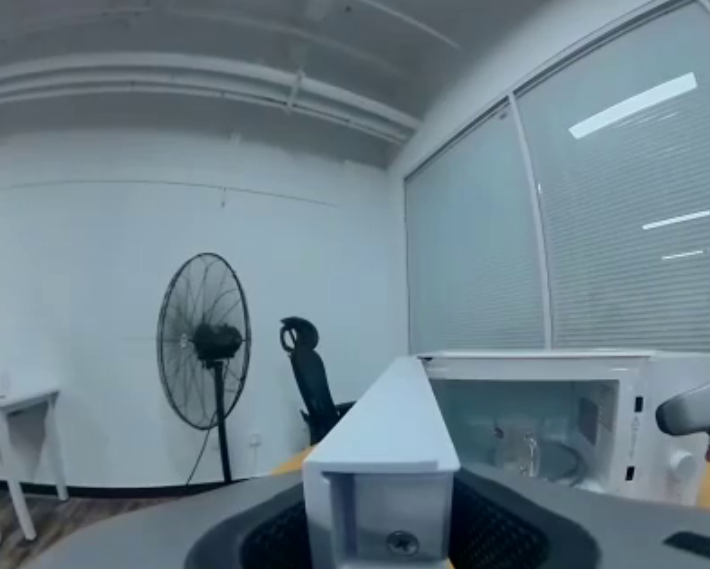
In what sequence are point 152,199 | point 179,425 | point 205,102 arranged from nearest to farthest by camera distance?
point 179,425 < point 152,199 < point 205,102

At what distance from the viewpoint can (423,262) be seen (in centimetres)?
189.3

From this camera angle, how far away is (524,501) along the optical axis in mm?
54

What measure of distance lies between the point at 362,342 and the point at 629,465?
1.844 m

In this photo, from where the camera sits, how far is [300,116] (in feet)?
7.619

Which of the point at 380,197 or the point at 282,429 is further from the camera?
the point at 380,197

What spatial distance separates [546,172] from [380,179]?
158.2 centimetres

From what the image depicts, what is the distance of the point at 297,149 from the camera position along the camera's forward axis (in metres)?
2.239

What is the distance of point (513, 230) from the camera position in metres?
1.236

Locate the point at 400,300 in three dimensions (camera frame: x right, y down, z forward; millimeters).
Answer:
(343, 121, 2070)

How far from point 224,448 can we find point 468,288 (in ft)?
5.113

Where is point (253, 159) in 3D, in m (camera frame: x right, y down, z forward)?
(-0.795, -0.982, 2.073)

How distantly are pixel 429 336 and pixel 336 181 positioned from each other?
4.866 feet

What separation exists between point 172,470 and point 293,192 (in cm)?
214.6

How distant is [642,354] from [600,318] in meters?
0.791

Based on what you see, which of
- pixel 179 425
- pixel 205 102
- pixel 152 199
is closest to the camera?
pixel 179 425

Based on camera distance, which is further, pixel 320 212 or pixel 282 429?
pixel 320 212

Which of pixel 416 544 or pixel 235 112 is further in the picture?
pixel 235 112

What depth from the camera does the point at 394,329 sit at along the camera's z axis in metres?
2.076

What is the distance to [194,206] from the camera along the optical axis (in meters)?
1.832

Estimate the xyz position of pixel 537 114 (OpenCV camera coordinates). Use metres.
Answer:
(0.888, -0.910, 1.135)

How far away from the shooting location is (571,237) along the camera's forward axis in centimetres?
95.5

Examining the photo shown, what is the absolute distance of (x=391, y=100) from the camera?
245.2 cm
